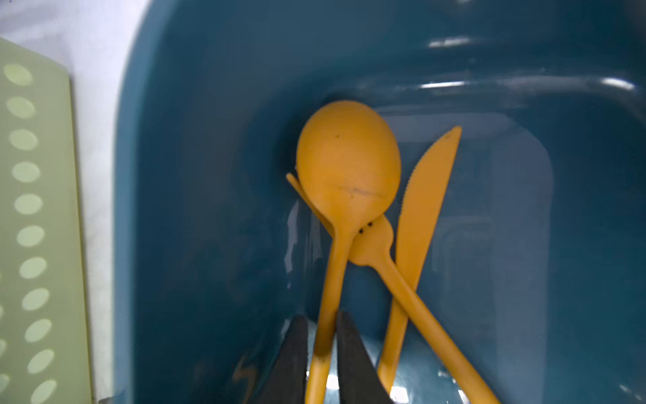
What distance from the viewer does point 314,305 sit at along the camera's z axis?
0.098 meters

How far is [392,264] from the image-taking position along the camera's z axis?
8.7 cm

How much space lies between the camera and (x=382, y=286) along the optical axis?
9.4cm

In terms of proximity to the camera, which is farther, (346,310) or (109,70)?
(109,70)

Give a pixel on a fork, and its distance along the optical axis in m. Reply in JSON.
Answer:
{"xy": [402, 280], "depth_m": 0.087}

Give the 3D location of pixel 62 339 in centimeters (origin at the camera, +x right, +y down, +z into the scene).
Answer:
(-13.6, 7.2, 12.0)

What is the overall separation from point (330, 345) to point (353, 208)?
0.049 metres

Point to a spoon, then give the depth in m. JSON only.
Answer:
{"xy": [349, 157], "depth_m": 0.075}

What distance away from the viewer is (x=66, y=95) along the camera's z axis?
12.7cm

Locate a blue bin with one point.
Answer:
(210,175)

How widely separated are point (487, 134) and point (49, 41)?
0.775ft

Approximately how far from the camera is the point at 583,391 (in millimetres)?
80

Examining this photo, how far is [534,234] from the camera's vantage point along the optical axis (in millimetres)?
82

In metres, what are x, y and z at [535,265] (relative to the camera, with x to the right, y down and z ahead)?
(0.079, 0.024, 0.082)

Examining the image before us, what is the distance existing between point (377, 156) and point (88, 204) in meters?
0.163

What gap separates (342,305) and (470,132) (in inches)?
3.24

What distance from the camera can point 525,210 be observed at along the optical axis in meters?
0.082

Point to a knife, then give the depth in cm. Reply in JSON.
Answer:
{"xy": [426, 195], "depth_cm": 8.7}

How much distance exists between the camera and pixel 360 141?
0.076 m

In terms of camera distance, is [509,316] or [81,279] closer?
[509,316]
